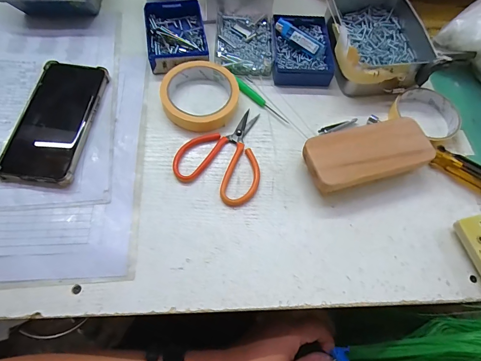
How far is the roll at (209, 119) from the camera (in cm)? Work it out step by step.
Opposite edges: (159, 94), (239, 94)
Real size across the view ≈ 10.0 cm
Size in the image = 239 - 159 = 80 px
Focal length ≈ 310 px
Distance = focal length · real size / size in the image = 310 · 10.0 / 80 = 38.8 cm
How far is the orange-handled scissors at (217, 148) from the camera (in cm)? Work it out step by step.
Opposite edges: (246, 111), (246, 202)
Real size across the view ≈ 10.8 cm
Size in the image = 202 - 111 = 91 px
Distance = focal length · real size / size in the image = 310 · 10.8 / 91 = 36.8 cm
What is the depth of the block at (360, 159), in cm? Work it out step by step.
Opposite edges: (307, 169), (426, 136)
Real size across the view ≈ 14.0 cm
Size in the image = √((426 - 307)² + (169 - 136)²) = 123 px
Distance = focal length · real size / size in the image = 310 · 14.0 / 123 = 35.3 cm
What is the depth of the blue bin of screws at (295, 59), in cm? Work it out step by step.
Opposite edges: (301, 15), (301, 86)
Real size across the view ≈ 9.9 cm
Size in the image = 86 - 15 = 71 px
Distance = focal length · real size / size in the image = 310 · 9.9 / 71 = 43.2 cm
